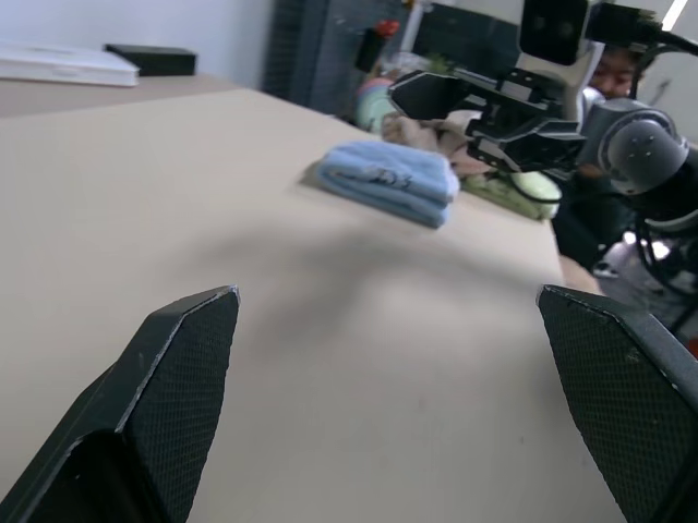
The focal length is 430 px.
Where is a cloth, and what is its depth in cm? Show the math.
Position in the image: (408, 182)
Opposite edges: (327, 153), (454, 197)
Apparent span = √((454 - 327)² + (197 - 153)²) = 134 px
True span ≈ 15.6 cm
Distance from the camera = focal length · true span / apparent span = 430 · 15.6 / 134 = 50.1 cm
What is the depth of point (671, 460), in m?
0.061
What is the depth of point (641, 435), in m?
0.067
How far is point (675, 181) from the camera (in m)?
0.332
